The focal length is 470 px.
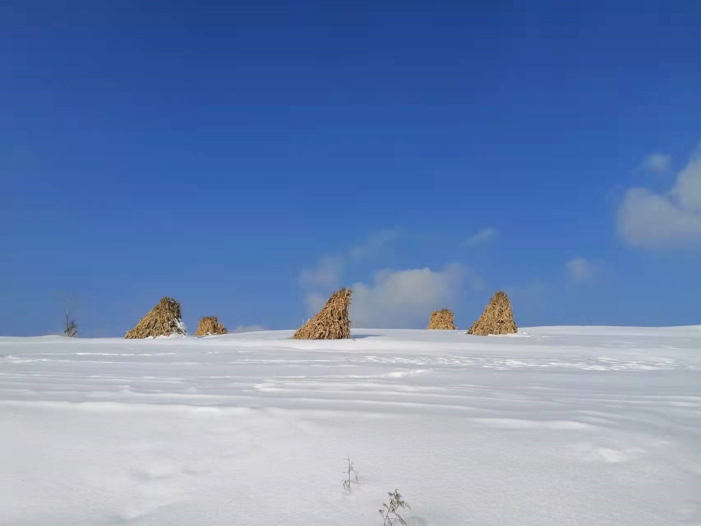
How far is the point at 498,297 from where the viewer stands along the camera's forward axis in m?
12.9

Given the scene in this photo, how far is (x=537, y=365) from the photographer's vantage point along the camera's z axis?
227 inches

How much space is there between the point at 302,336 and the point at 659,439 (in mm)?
8702

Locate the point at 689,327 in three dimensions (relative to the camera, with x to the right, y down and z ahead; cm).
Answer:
(1168, 223, 1616)

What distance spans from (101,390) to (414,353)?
507 centimetres

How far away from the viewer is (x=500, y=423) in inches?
93.9

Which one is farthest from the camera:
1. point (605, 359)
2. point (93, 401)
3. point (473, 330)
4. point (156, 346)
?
point (473, 330)

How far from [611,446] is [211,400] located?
2123 mm

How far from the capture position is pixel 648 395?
3.49 m

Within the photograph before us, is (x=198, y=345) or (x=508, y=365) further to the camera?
(x=198, y=345)

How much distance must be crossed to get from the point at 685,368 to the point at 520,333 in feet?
22.3

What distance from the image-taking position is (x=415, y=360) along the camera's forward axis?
6.05 m

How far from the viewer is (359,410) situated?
2613mm

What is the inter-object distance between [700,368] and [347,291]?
665cm

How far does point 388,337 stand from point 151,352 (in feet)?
17.2

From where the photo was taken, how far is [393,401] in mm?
2939

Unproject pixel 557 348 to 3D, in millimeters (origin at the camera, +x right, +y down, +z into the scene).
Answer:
(3679, 1533, 8349)

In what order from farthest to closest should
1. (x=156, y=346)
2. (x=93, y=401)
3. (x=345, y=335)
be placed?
1. (x=345, y=335)
2. (x=156, y=346)
3. (x=93, y=401)

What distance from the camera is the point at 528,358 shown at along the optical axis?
6732 millimetres

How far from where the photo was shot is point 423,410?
8.75ft

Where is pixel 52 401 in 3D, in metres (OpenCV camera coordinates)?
(-1.72, 0.80, 2.71)

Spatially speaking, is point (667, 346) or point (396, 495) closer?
point (396, 495)
